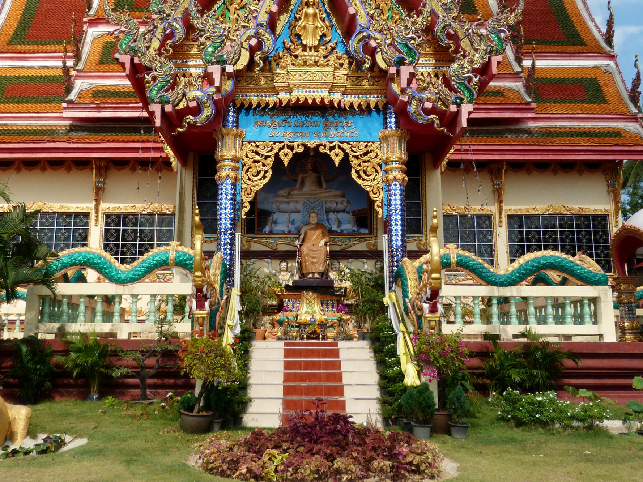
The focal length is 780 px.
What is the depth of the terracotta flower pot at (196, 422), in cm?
778.9
